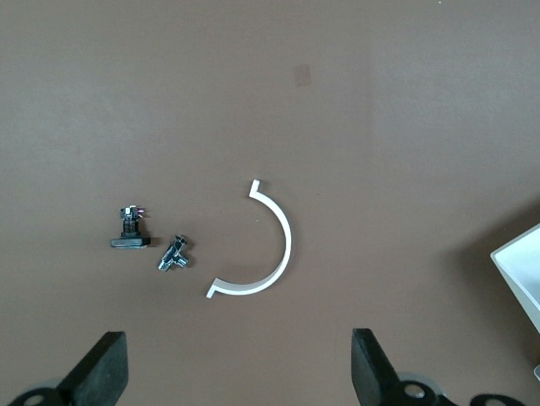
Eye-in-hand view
How far is point <354, 200> from me, looking through this camera in mm? Format: JSON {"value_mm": 569}
Depth reading at point <106, 36> in mm? Format: JSON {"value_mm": 558}
distance camera point <215, 288>
Answer in mm. Format: JSON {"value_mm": 590}
Depth reading at point <206, 294> in mm? Format: JSON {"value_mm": 605}
Are the camera and point <111, 117> separated by more than 1000 mm? Format: JSON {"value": false}
Need depth of point <398, 281> from the camera. Answer in mm. Format: JSON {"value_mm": 582}
What depth would a depth sensor at the camera report for point <90, 303> in mm? Format: JSON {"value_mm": 619}
